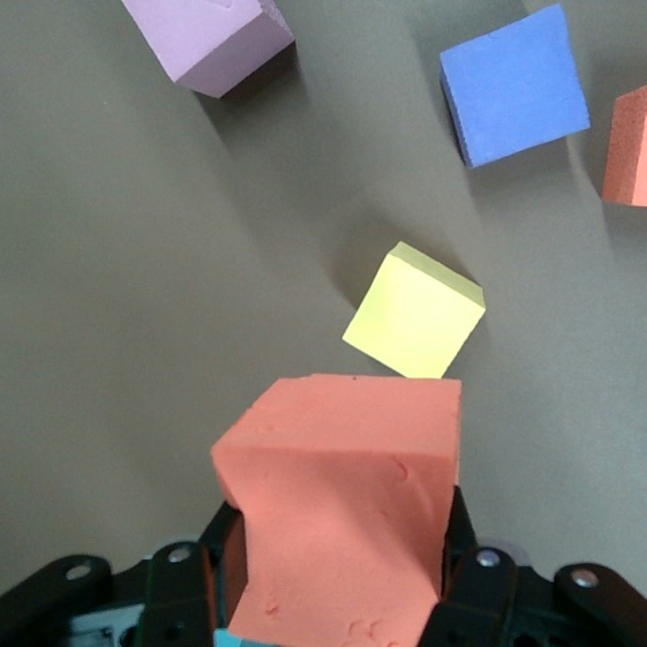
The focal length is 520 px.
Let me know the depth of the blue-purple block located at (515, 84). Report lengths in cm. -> That's 26.1cm.
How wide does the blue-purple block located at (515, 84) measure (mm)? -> Close to 64mm.
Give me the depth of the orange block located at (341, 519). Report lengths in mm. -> That's 127mm.
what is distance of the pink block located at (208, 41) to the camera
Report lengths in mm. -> It's about 273mm away.
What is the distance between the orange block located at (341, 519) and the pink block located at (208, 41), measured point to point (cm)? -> They're about 25.9cm apart.
